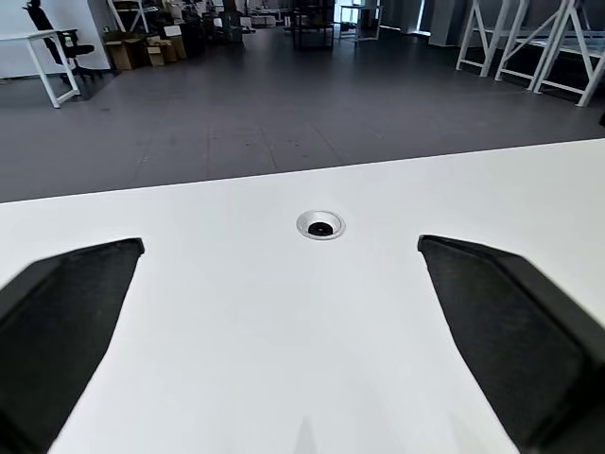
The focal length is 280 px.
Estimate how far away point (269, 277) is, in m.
0.300
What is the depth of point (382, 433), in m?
0.189
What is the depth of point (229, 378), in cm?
21.9
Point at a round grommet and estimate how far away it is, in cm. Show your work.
Position in the image: (316, 224)
Edge pixels: (297, 225), (344, 225)
Apparent size = 344 - 297 = 47 px
Physical size ~ 6.1 cm
Distance from the camera = focal length * physical size / apparent size = 280 * 6.1 / 47 = 36.3 cm
